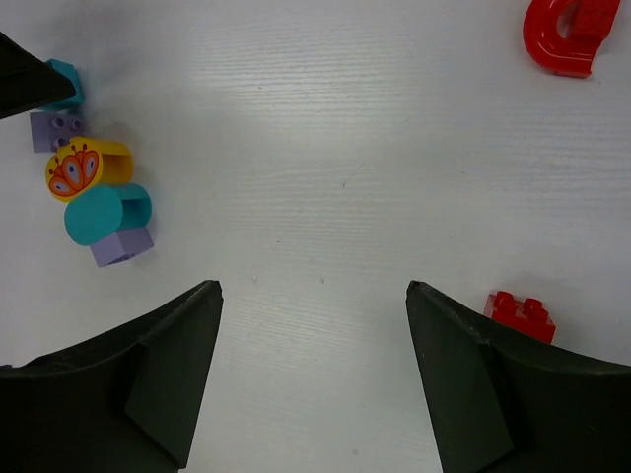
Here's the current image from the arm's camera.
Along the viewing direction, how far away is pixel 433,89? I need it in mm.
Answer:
233 mm
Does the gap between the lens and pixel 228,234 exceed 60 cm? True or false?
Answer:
false
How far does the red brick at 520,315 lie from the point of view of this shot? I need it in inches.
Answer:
8.3 in
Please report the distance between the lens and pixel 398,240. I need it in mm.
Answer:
252 mm
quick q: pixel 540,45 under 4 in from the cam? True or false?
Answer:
false
